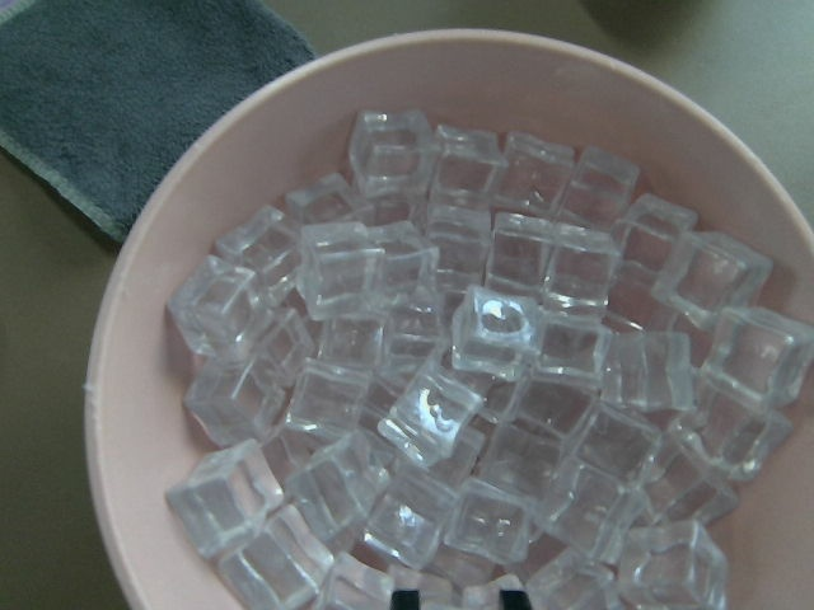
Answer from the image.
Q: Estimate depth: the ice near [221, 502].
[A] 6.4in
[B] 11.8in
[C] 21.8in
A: A
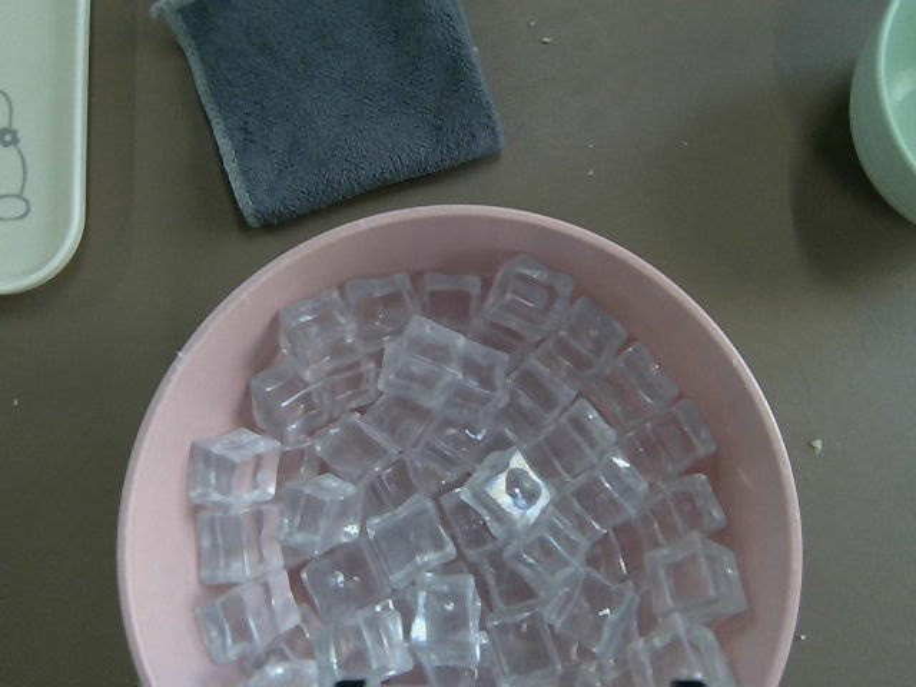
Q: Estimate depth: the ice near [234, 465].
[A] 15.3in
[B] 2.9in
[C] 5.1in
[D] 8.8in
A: D
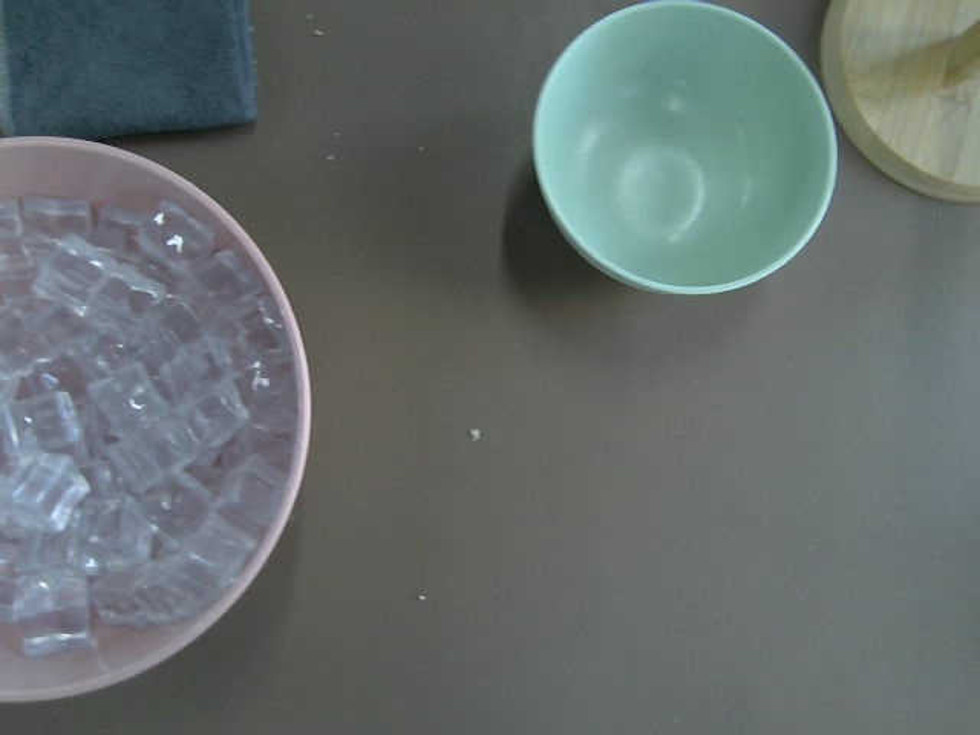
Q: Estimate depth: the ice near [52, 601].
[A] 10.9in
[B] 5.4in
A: A
